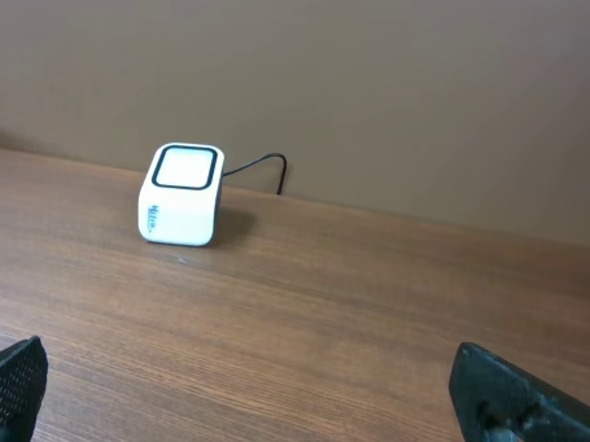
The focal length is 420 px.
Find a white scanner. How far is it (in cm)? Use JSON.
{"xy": [179, 197], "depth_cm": 48.2}
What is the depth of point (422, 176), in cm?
58.1
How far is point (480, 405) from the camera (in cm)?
8.3
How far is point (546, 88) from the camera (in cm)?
49.6
